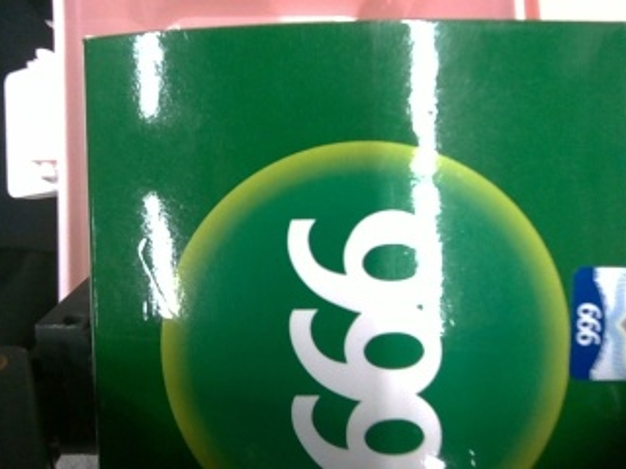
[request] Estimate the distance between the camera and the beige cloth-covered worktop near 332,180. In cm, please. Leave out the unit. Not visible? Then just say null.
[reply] null
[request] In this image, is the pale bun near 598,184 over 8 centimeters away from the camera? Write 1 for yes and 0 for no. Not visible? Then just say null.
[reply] null
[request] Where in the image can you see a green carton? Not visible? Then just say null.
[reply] 353,255
